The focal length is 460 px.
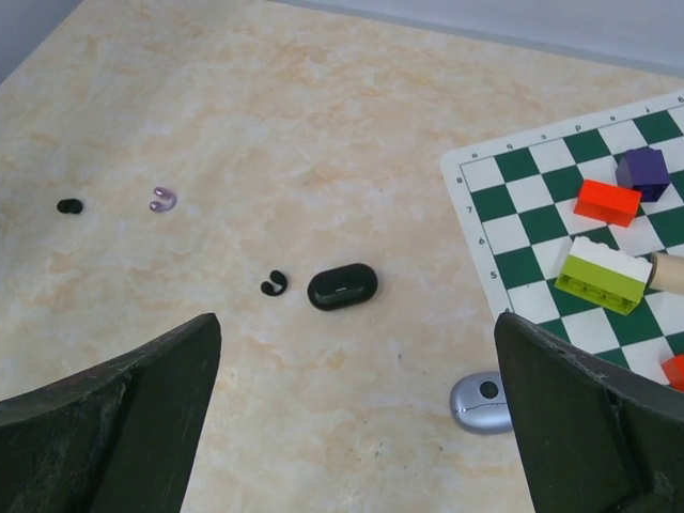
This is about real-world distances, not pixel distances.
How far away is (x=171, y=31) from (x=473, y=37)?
442mm

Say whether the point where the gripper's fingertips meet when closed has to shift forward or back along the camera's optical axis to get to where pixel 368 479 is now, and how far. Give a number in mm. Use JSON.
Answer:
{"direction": "forward", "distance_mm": 225}

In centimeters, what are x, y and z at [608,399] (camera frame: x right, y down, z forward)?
(4.8, 2.6, 8.0)

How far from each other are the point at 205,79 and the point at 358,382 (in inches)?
18.14

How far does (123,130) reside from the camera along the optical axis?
0.624 m

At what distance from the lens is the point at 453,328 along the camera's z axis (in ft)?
1.352

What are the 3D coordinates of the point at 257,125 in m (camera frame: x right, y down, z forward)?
(-0.104, -0.161, 0.577)

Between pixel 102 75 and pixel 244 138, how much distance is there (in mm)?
281

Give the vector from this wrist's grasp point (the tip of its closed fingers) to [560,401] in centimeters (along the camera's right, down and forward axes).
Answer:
(4.2, 1.0, -5.1)

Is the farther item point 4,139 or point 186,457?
point 4,139

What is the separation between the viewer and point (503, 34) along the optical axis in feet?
1.846

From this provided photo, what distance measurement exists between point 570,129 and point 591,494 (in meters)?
0.474

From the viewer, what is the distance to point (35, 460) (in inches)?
2.64

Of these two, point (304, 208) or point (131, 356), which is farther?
point (304, 208)

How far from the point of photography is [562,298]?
15.78 inches

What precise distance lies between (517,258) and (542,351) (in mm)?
340

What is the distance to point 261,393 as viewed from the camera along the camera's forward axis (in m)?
0.426

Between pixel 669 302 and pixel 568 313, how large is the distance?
86 millimetres

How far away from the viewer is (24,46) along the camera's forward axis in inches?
31.42

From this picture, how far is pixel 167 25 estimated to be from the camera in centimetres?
71.1

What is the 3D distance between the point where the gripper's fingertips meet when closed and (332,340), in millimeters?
290

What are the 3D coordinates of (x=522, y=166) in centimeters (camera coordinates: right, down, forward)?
(18.8, -9.4, 47.0)

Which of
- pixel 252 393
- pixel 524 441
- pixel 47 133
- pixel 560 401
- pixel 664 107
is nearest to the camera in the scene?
pixel 560 401

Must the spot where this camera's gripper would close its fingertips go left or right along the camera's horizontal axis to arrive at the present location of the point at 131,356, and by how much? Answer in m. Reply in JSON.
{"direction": "left", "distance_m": 0.051}

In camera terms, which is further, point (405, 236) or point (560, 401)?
point (405, 236)

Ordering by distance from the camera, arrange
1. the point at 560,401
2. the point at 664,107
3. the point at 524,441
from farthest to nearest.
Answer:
the point at 664,107
the point at 524,441
the point at 560,401

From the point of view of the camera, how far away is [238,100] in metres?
0.603
